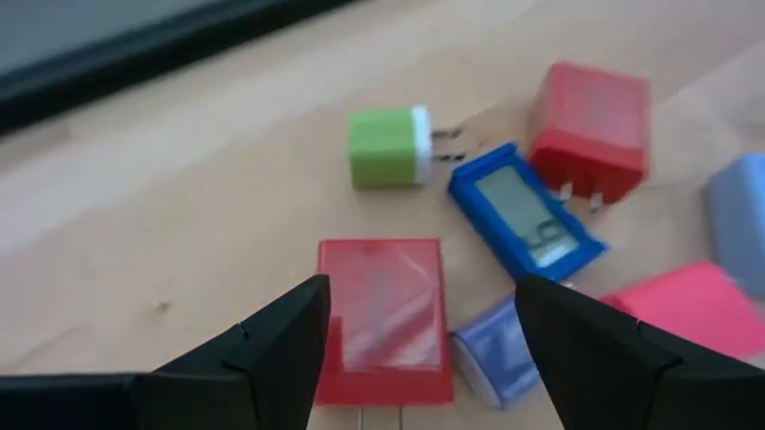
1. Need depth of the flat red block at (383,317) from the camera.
~12.8 centimetres
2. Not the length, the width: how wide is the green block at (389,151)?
~3.5 centimetres
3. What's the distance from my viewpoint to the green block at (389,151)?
~16.0 centimetres
